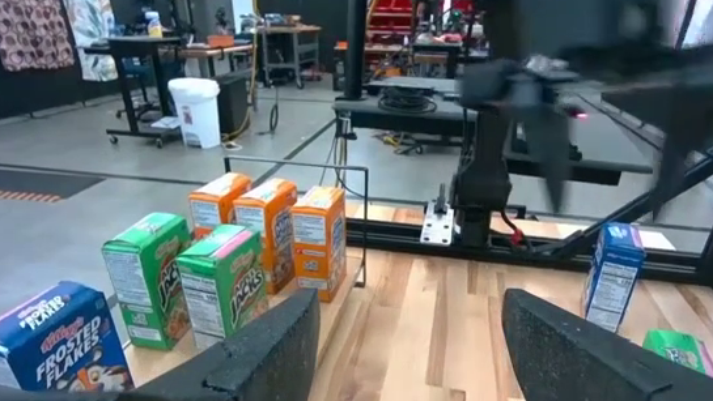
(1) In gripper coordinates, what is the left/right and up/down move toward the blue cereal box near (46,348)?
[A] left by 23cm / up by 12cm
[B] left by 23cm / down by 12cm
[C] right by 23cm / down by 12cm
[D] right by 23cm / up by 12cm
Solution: B
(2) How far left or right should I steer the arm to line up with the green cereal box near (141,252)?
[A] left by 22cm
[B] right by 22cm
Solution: A
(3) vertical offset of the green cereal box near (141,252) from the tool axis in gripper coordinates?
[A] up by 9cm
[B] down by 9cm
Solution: B
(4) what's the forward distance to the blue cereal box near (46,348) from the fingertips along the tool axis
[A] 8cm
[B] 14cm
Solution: B
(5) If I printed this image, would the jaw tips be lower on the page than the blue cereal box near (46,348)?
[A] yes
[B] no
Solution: B
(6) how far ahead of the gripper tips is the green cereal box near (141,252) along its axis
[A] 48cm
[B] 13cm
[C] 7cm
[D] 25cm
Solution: D
